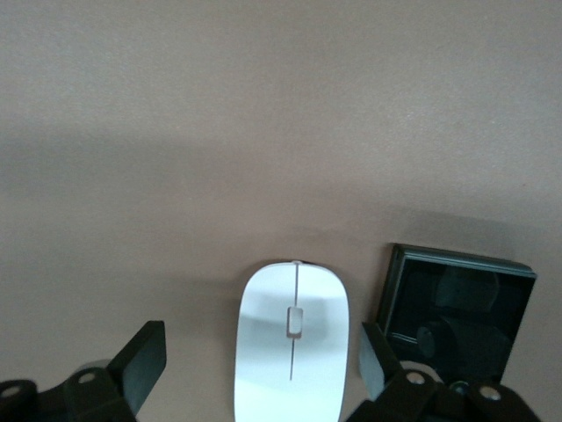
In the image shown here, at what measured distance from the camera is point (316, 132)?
171mm

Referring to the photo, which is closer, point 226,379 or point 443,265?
point 443,265

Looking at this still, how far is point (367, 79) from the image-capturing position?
0.17 meters

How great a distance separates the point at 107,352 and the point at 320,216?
14.2 centimetres

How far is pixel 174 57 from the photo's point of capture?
164mm

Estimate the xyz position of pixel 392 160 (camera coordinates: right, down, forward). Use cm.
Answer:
(5.6, -2.8, 17.5)

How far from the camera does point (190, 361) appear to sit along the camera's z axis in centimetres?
19.4

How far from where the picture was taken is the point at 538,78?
16.8cm

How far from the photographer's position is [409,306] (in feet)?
0.57

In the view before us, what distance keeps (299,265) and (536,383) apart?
162mm

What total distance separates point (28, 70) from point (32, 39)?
0.048 ft

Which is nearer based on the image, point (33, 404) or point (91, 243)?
point (33, 404)

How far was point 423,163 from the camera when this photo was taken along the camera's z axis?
0.17 m

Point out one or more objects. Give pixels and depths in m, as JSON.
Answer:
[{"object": "black phone", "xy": [457, 309], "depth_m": 0.175}, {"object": "white mouse", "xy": [292, 352], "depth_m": 0.168}]

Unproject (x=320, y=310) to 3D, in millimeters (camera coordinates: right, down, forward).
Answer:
(18, 47, 168)

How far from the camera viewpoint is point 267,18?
0.16 meters

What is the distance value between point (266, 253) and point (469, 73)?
0.14m
